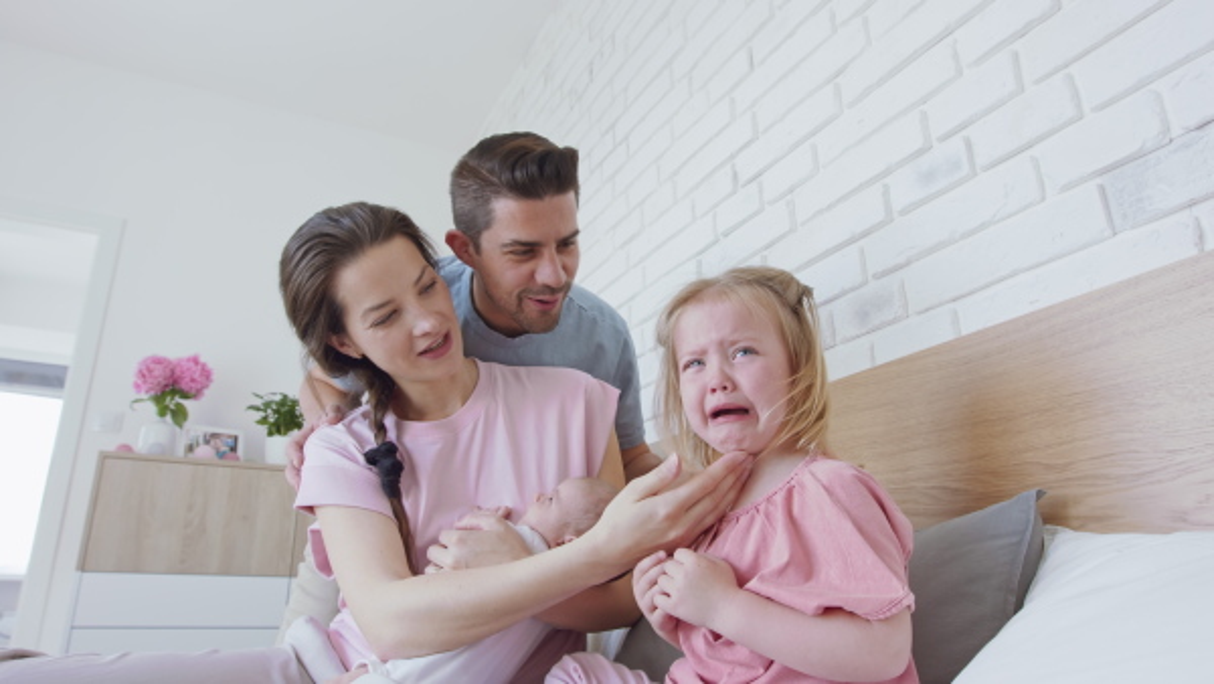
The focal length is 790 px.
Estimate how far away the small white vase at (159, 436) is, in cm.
334.0
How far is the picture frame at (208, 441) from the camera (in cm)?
350.4
